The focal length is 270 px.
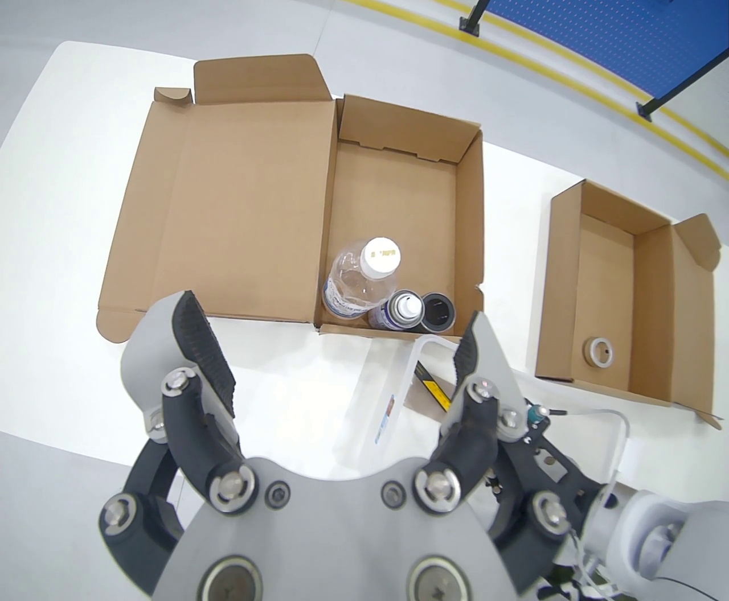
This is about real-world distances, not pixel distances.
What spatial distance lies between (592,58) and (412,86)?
137.6 cm

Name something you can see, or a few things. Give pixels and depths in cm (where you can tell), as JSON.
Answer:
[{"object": "spray can", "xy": [402, 304], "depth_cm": 29.3}, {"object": "black can", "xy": [438, 311], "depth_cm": 34.1}, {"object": "clear bottle", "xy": [365, 275]}]

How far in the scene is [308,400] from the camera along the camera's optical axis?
1.206 feet

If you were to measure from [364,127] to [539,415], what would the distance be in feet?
1.384

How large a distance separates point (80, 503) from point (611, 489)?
59.94 inches

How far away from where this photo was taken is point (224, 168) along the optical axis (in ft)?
1.182

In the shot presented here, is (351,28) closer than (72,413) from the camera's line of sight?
No

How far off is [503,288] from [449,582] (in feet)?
1.528

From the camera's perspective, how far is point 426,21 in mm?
1571

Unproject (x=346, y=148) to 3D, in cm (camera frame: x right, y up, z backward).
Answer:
(0.2, 24.5, -42.3)

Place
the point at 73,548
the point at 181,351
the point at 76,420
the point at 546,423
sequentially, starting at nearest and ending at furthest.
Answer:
the point at 181,351 → the point at 546,423 → the point at 76,420 → the point at 73,548

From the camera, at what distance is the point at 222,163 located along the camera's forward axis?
14.24 inches

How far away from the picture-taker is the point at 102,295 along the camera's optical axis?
320 millimetres

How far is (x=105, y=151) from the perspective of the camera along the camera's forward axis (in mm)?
371

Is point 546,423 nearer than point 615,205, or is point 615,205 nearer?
point 546,423

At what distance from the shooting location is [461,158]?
1.402 ft

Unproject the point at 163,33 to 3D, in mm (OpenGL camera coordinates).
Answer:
(-913, 1361, -1233)

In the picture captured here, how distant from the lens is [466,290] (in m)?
0.399
